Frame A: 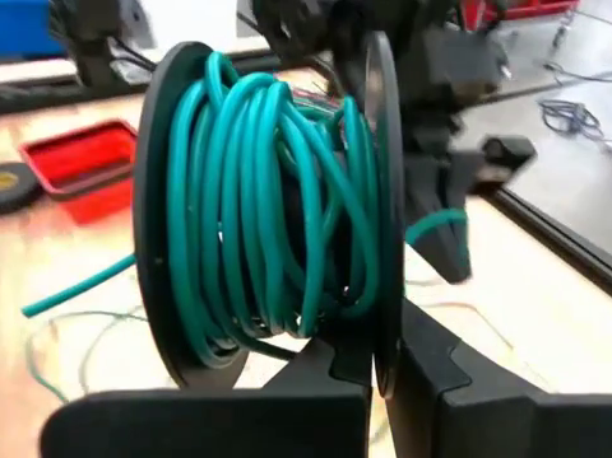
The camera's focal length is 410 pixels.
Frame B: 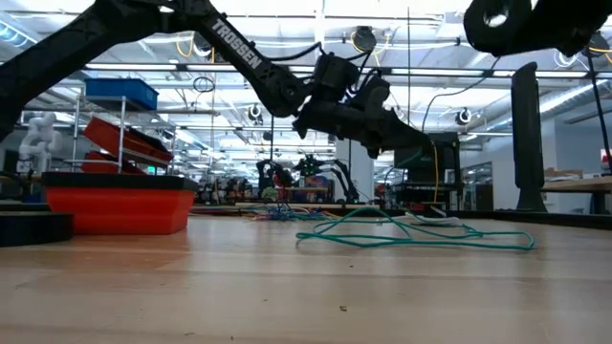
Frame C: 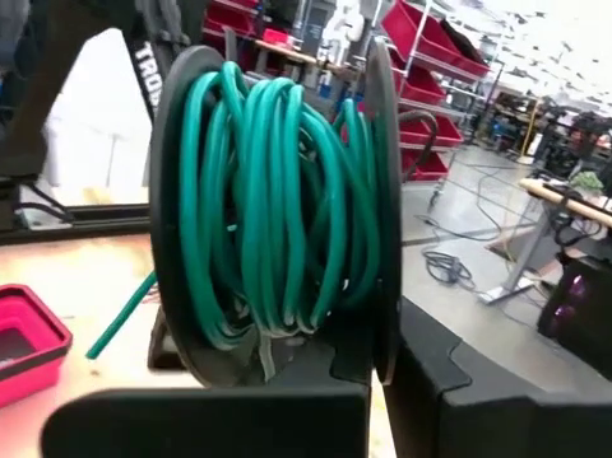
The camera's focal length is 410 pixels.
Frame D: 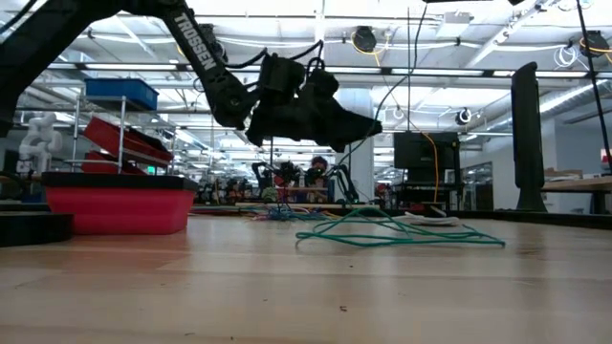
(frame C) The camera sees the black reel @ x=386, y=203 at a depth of 82 mm.
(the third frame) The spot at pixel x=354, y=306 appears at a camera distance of 87 mm.
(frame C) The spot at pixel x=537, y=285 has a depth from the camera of 2819 mm.
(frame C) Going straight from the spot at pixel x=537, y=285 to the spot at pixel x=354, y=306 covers 3210 mm.
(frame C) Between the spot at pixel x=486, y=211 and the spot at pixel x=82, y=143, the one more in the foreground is the spot at pixel x=82, y=143.
